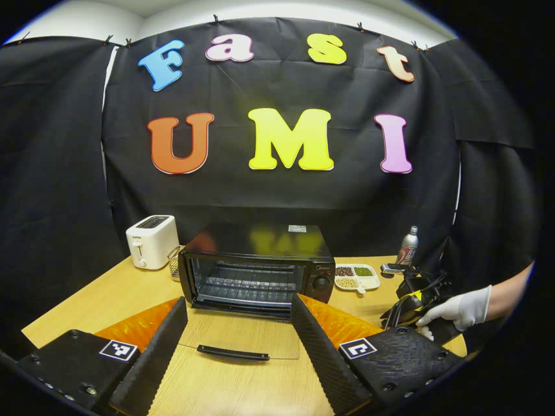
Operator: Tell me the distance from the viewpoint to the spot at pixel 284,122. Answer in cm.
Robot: 73.2 cm
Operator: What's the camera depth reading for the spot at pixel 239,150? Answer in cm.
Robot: 74.2 cm
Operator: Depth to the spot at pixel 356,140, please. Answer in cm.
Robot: 73.3 cm
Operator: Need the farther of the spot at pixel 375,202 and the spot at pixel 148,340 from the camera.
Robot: the spot at pixel 375,202
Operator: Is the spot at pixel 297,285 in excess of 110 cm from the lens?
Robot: no
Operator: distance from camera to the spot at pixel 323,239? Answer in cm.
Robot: 46.9 cm
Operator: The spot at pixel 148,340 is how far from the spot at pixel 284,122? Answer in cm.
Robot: 80.4 cm
